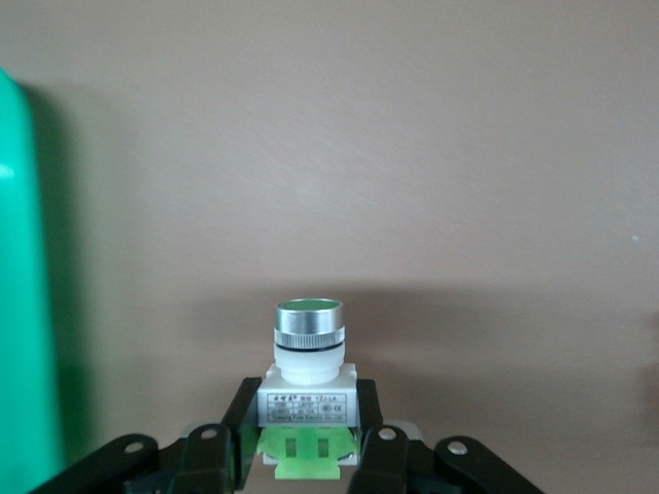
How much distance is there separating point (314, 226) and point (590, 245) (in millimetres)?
149

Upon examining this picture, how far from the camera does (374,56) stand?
21.0cm

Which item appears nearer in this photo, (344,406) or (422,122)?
(344,406)

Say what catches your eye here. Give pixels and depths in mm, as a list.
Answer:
- green button (307,383): 148 mm

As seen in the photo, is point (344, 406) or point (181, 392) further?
point (181, 392)

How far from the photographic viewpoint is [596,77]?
208 mm

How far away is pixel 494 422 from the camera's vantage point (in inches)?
8.60

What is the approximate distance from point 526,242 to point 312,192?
0.118 m

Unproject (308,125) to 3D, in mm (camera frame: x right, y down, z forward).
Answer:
(-13, -67, 212)

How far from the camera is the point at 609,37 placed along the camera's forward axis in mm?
207

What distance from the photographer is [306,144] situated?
0.213m

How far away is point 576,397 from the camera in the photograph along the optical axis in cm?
21.7

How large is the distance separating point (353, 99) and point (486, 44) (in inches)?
2.97

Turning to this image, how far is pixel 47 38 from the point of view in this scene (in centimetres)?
21.1

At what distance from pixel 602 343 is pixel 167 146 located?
259 millimetres

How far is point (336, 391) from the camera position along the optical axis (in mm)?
145

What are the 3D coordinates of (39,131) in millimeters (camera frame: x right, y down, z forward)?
(-158, -65, 213)
